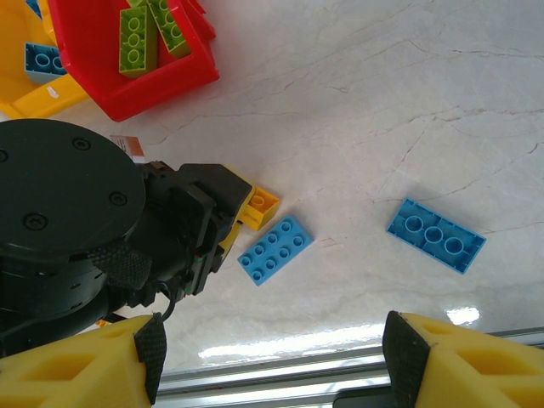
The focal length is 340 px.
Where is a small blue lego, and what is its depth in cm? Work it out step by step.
Position in the image: (287, 237)
Endpoints: (247, 272), (302, 226)
Span in pixels = √((302 - 247)² + (272 - 226)²) = 72 px
True span ≈ 6.5 cm
Depth = focal length · true span / span in pixels = 340 · 6.5 / 72 = 30.7 cm
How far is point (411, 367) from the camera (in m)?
0.077
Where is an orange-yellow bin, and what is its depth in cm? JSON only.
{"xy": [23, 98], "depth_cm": 34.6}
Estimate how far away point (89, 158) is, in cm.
12.5
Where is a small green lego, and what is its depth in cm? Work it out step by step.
Position in the image: (137, 25)
Endpoints: (120, 41), (156, 41)
Span in pixels = 156 - 120 = 36 px
True span ≈ 3.8 cm
Depth = focal length · true span / span in pixels = 340 · 3.8 / 36 = 35.9 cm
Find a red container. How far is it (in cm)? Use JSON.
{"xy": [86, 25], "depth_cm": 31.8}
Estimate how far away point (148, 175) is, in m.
0.211
